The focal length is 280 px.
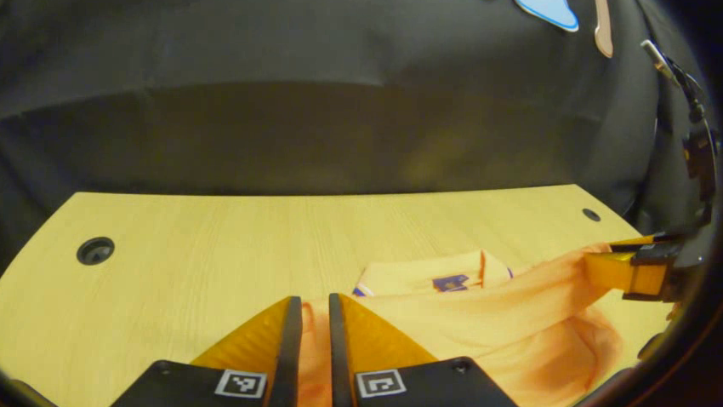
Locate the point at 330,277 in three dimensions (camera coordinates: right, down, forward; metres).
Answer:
(-0.029, 0.083, 0.259)

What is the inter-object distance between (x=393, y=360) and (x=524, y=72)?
0.473m

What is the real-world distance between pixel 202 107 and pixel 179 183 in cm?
13.6

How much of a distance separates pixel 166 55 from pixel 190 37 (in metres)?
0.042

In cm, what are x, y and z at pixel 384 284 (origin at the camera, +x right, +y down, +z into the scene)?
(2.4, 8.7, 24.7)

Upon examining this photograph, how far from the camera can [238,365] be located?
72mm

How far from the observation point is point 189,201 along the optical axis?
0.321 m

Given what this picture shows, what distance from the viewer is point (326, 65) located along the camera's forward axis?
0.915 ft

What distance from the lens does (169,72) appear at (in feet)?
0.768

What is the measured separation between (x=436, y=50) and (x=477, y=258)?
0.292 m

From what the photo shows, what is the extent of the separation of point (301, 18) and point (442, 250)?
353 millimetres

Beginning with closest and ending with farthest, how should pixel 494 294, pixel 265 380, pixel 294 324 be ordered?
pixel 265 380
pixel 294 324
pixel 494 294

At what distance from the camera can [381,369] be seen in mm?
78

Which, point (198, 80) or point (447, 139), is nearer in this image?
point (198, 80)

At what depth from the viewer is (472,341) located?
0.617 feet

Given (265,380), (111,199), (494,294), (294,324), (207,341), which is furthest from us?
(111,199)

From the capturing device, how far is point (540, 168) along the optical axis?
47.7 cm

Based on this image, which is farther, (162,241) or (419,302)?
(162,241)

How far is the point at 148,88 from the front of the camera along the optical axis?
236 millimetres

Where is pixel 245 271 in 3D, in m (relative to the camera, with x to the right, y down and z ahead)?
(-0.112, 0.079, 0.245)

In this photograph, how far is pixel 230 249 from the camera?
26.6 cm

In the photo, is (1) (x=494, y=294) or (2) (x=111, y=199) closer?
(1) (x=494, y=294)

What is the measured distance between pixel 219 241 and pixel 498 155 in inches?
17.49
